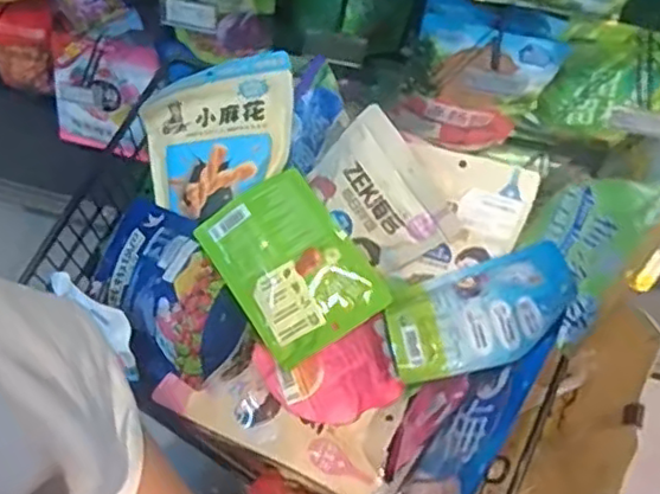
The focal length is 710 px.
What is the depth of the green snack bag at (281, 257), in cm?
71.6
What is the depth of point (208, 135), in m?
0.816
